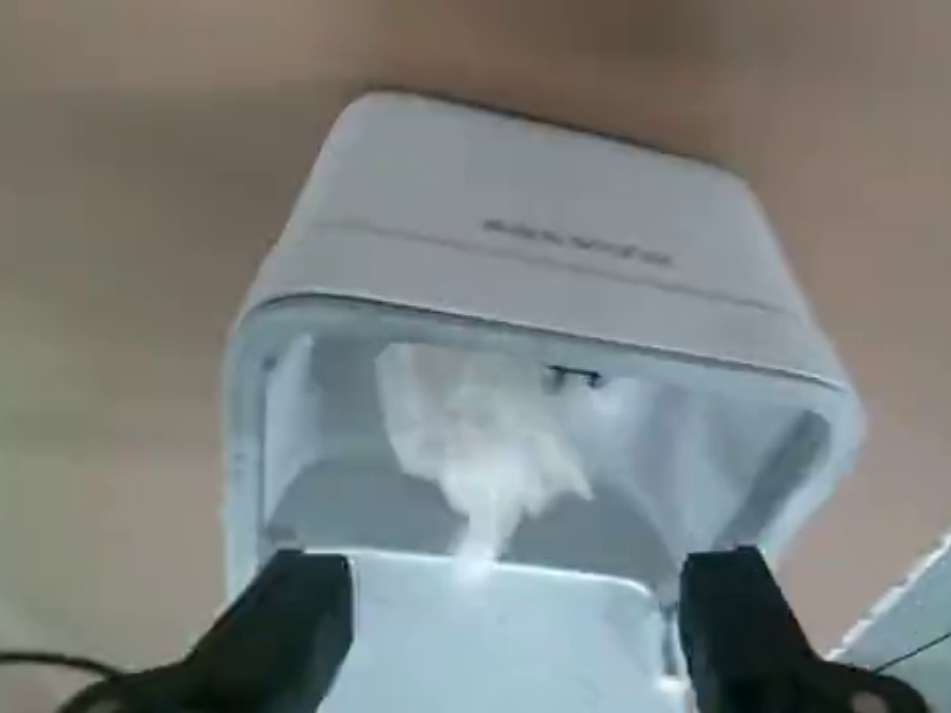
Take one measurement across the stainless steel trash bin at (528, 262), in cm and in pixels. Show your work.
Physical size ≈ 14.5 cm
Edges: (226, 443), (858, 443)
Apparent size = 858 − 226 = 632 px
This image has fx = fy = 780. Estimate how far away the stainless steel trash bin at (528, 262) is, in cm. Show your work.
Distance = focal length × physical size / apparent size = 780 × 14.5 / 632 = 17.9 cm
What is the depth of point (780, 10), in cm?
23.9
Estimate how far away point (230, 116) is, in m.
0.251
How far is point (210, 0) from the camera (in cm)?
22.8
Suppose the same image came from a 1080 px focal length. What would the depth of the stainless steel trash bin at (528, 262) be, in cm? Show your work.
Distance = focal length × physical size / apparent size = 1080 × 14.5 / 632 = 24.8 cm
